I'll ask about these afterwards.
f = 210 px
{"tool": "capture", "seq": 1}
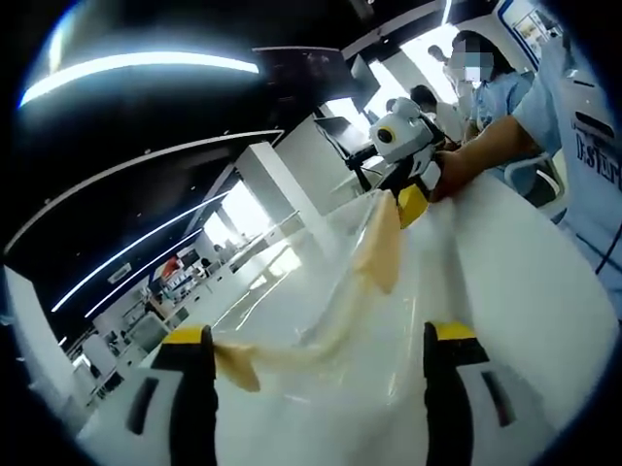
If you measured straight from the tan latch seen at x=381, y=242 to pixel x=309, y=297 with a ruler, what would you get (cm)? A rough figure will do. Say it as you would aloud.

Nineteen centimetres

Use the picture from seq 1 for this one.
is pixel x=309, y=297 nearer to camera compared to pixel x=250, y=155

Yep

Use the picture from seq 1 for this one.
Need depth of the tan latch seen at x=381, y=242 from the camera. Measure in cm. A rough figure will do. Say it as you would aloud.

Twelve centimetres

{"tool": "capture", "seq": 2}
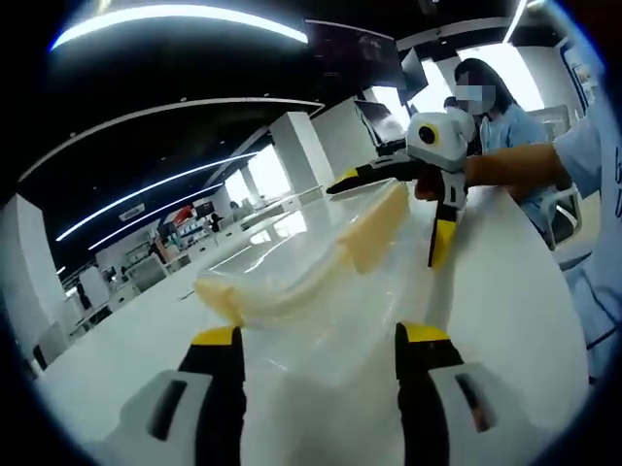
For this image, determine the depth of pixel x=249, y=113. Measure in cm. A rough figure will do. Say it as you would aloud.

Three hundred forty-four centimetres

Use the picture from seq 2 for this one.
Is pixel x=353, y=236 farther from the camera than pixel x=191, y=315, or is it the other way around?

Pixel x=191, y=315

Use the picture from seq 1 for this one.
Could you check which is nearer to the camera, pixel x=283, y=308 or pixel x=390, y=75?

Pixel x=283, y=308

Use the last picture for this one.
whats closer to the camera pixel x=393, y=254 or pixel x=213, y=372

Pixel x=213, y=372

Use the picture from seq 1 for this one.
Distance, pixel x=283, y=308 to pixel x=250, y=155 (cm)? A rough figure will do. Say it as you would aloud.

Four hundred fifty-one centimetres

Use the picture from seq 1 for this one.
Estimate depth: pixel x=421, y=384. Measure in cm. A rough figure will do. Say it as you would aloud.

Eight centimetres

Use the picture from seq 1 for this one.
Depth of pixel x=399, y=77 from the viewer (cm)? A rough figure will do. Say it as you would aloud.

Three hundred thirty-one centimetres

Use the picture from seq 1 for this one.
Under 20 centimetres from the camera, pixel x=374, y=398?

Yep

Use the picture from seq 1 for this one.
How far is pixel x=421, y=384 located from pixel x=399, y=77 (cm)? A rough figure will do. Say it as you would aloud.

Five hundred fourteen centimetres

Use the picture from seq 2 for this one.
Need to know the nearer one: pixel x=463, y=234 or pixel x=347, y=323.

Pixel x=347, y=323

